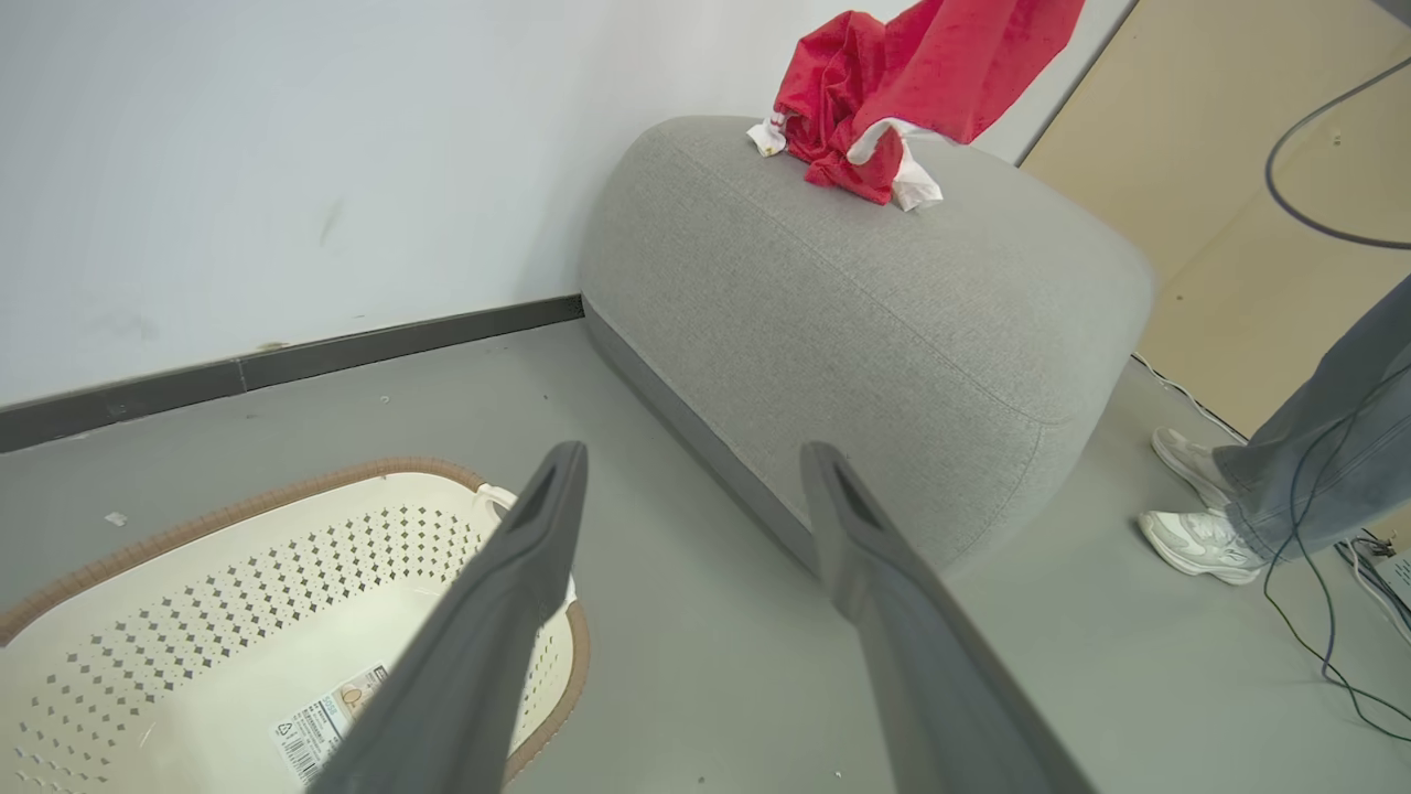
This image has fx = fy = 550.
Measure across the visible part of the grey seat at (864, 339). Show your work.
Physical span: about 52.8 cm
Endpoints: (605, 190), (1075, 461)
Apparent span = sqrt((1075 - 605)^2 + (461 - 190)^2) = 543 px
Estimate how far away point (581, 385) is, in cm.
72.3
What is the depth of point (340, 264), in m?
0.527
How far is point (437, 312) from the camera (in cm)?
64.9
